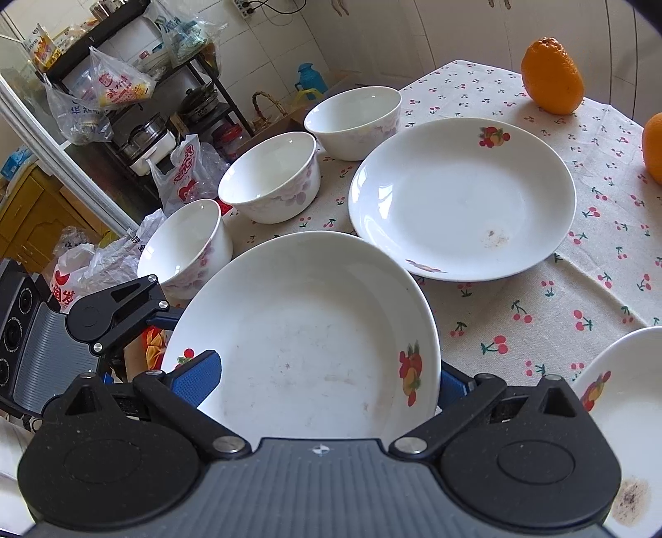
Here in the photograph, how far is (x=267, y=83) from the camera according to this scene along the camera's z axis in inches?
58.58

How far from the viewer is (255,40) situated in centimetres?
128.8

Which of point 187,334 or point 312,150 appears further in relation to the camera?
point 312,150

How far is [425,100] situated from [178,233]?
35.6 centimetres

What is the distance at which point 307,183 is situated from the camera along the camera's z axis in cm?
27.3

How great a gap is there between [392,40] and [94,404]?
1.55 metres

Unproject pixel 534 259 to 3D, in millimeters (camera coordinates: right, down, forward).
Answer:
(132, -15, 156)

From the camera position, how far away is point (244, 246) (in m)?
0.32

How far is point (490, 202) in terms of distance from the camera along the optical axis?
221mm

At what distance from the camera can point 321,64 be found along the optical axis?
1.55 m

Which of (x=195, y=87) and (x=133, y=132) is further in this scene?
(x=195, y=87)

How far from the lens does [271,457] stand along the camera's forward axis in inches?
2.07

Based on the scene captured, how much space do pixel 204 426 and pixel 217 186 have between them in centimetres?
122.6

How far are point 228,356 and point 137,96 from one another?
123.1 centimetres

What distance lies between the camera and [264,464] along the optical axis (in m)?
0.05

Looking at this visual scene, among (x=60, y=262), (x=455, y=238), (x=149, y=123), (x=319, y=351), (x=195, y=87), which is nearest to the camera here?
(x=319, y=351)

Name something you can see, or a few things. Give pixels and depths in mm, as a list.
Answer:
- plate [306,343]: 171 mm

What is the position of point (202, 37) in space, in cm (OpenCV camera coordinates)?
(-45.6, -95.7, 84.3)
